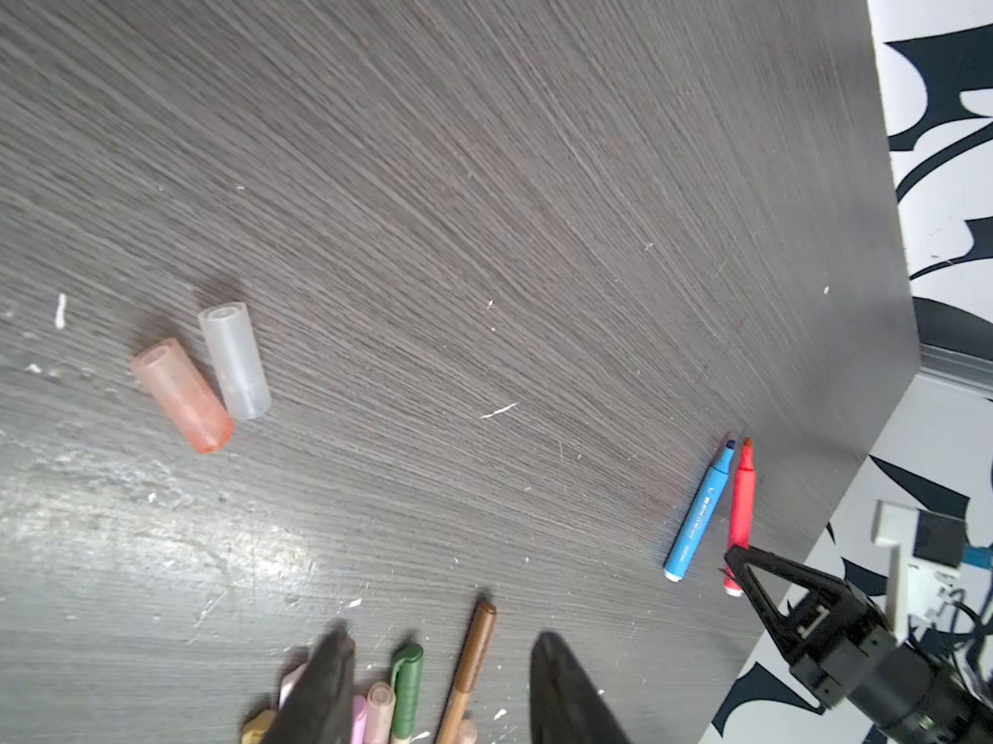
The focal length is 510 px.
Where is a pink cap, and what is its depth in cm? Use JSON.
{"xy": [165, 370], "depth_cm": 16.0}
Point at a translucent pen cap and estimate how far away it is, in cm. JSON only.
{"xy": [225, 319], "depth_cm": 16.5}
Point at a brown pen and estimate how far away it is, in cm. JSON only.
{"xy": [482, 625], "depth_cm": 30.6}
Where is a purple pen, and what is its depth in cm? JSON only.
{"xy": [382, 697], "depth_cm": 28.0}
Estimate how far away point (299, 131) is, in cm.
17.0
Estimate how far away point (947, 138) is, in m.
0.428
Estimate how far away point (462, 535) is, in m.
0.282
